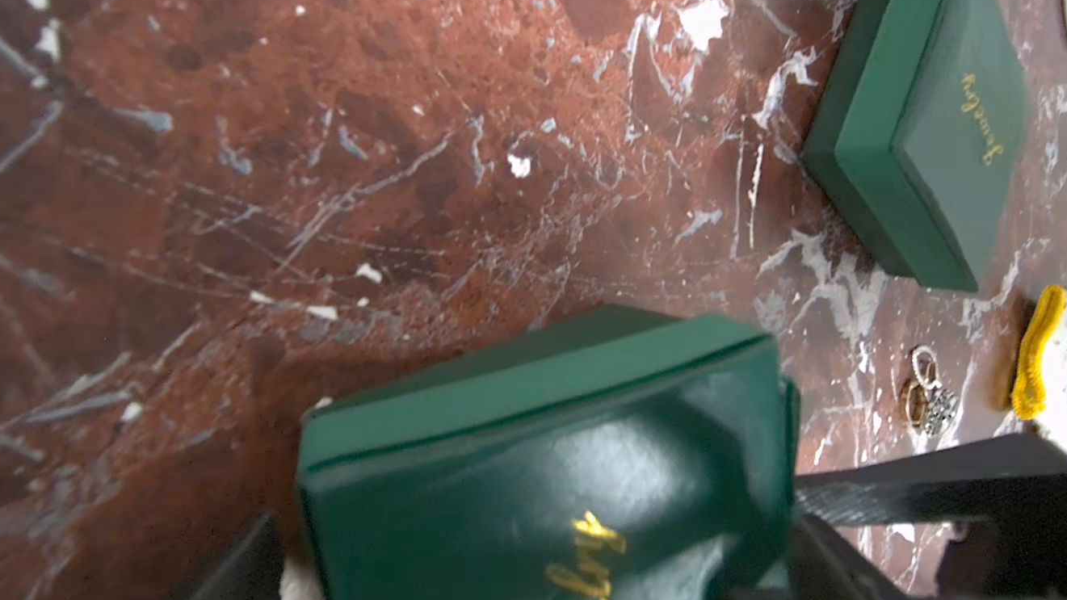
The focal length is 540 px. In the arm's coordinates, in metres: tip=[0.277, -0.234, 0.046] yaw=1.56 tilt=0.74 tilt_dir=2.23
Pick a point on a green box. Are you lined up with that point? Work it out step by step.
Green box: pixel (539, 511)
Spot straight below the gripper: (539, 546)
Error right in the picture ≈ -0.004 m
Error up in the picture ≈ 0.009 m
Picture right, in the arm's axes = (cos(yaw), sin(yaw)) = (cos(1.56), sin(1.56)) = (0.011, 1.000)
Picture up, in the arm's axes = (-sin(yaw), cos(yaw)) = (-1.000, 0.011)
Move = error right × picture right + error up × picture up = -0.004 × (0.011, 1.000) + 0.009 × (-1.000, 0.011) = (-0.009, -0.004) m
Goal = tip + move = (0.277, -0.234) + (-0.009, -0.004) = (0.268, -0.238) m
Length of the move = √((-0.009)² + (-0.004)²) = 0.010 m
Lined up (within 0.02 m)? 0.010 < 0.02, so yes
